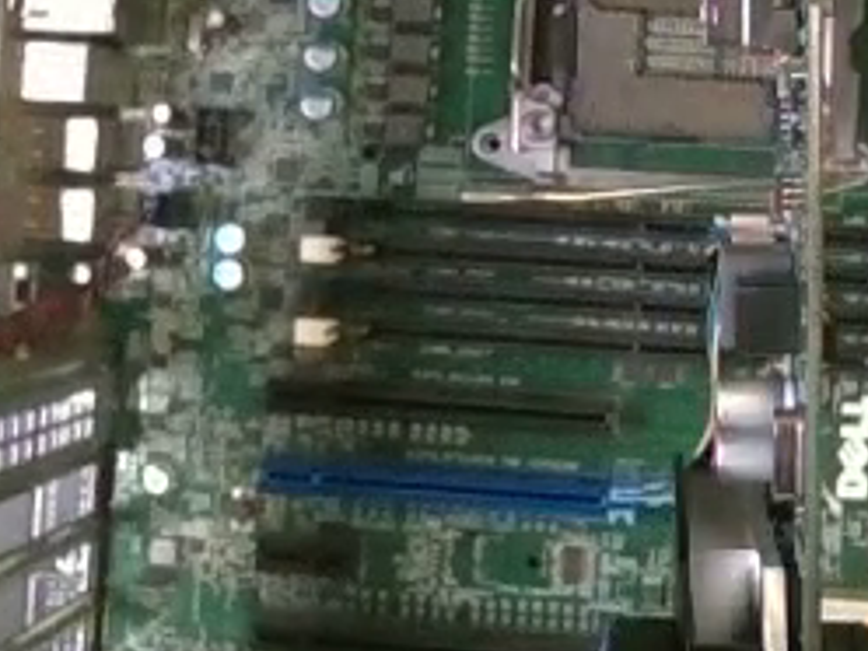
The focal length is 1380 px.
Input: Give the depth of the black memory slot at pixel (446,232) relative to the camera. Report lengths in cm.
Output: 35.5 cm
